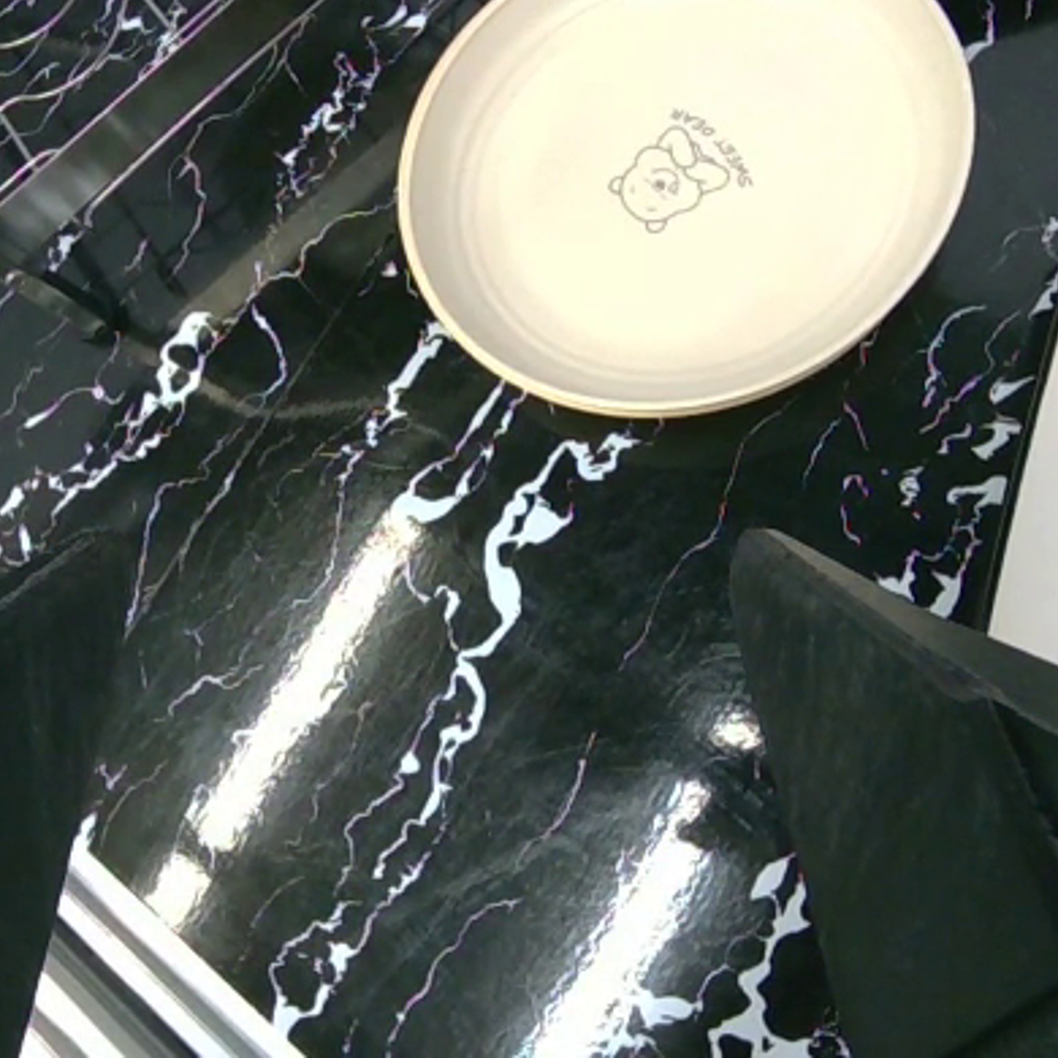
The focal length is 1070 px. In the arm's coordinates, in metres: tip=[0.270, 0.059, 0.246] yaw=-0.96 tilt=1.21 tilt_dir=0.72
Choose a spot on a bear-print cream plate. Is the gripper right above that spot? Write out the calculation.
Bear-print cream plate: at (684, 164)
Where the gripper would land: (629, 682)
Offset right in the image ≈ 0.034 m
Offset up in the image ≈ 0.185 m
Image right, in the arm's axes = (cos(yaw), sin(yaw)) = (cos(-0.96), sin(-0.96)) = (0.574, -0.819)
Image up, in the arm's axes = (-sin(yaw), cos(yaw)) = (0.819, 0.574)
Move = offset right × image right + offset up × image up = 0.034 × (0.574, -0.819) + 0.185 × (0.819, 0.574) = (0.171, 0.078) m
New position = tip + move = (0.270, 0.059) + (0.171, 0.078) = (0.441, 0.137) m
Distance to move = √(0.171² + 0.078²) = 0.188 m
Lined up (within 0.02 m)? 0.188 ≥ 0.02, so no
